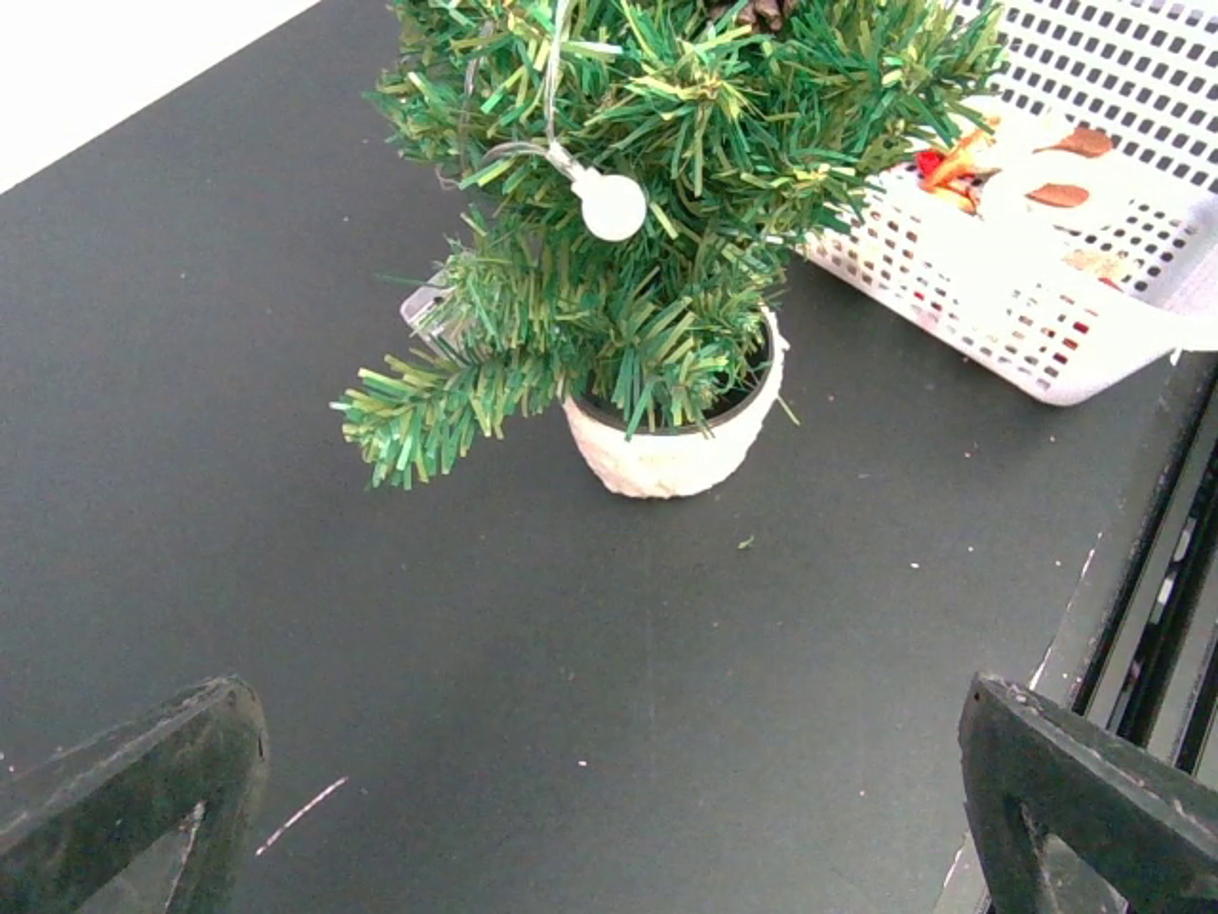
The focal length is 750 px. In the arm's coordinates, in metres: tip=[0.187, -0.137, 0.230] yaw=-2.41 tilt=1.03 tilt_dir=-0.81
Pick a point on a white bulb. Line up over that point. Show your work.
White bulb: pixel (615, 200)
Spot straight below the gripper: (641, 877)
Gap right in the picture ≈ -0.003 m
Gap up in the picture ≈ 0.127 m
Picture right, in the arm's axes = (cos(yaw), sin(yaw)) = (cos(-2.41), sin(-2.41)) = (-0.744, -0.668)
Picture up, in the arm's axes = (-sin(yaw), cos(yaw)) = (0.668, -0.744)
Move = gap right × picture right + gap up × picture up = -0.003 × (-0.744, -0.668) + 0.127 × (0.668, -0.744) = (0.087, -0.092) m
New position = tip + move = (0.187, -0.137) + (0.087, -0.092) = (0.274, -0.229) m
Length of the move = √(0.087² + (-0.092)²) = 0.127 m
Lined up already (within 0.02 m)? 0.127 ≥ 0.02, so no
